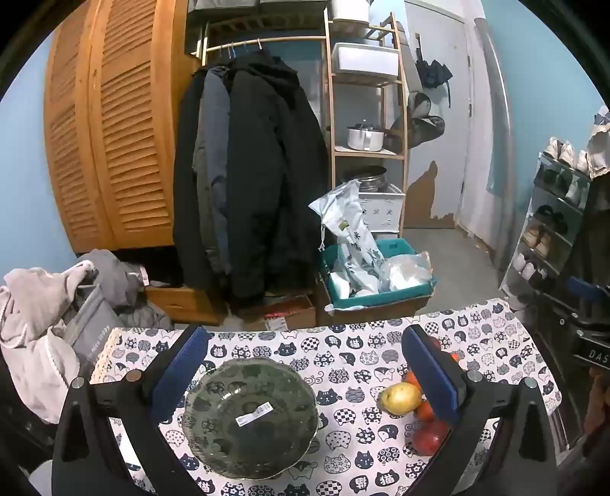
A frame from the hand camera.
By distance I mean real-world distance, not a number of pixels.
How much is the distance from point (193, 163) to point (464, 110)?
=> Just about 196.2 cm.
Would you say point (439, 147) is behind point (424, 94), depth-wise, from the camera's view?
=> Yes
please estimate depth for point (193, 163)
=> About 57.3 cm.
